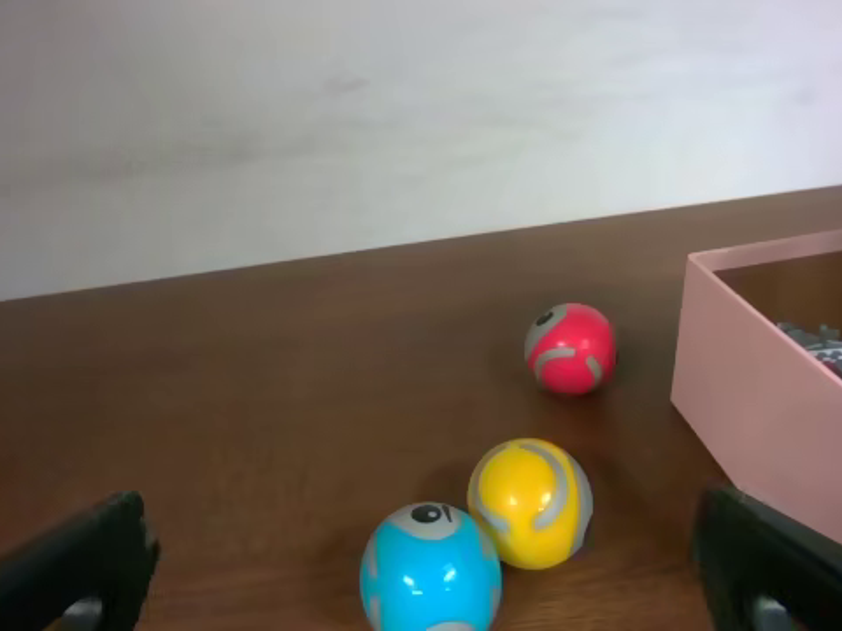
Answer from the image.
- Should an alarm that triggers when the red ball located at (569,344) is left of the gripper in the camera view stay silent?
1: no
2: yes
- 2
- Would the red ball located at (569,344) be left of centre in a horizontally flipped copy of this image?
1: yes
2: no
- 1
